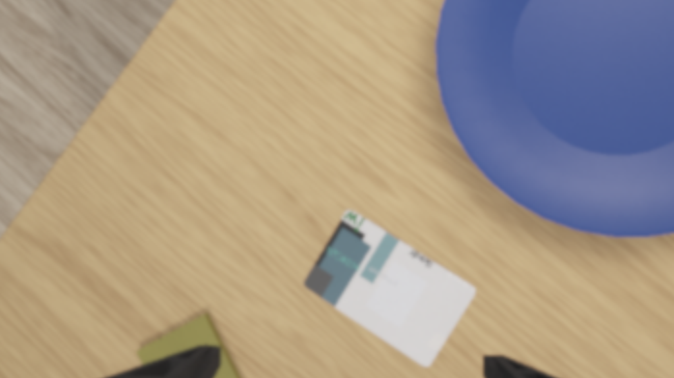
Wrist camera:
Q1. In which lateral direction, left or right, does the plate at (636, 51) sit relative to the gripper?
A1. Looks like right.

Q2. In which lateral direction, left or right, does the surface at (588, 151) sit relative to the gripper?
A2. Looks like right.

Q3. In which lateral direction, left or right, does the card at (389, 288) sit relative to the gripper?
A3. Looks like right.

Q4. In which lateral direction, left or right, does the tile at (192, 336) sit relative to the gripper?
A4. Looks like left.

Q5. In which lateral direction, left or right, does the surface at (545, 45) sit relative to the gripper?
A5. Looks like right.

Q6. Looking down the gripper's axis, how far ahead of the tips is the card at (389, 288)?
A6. Close to 208mm.

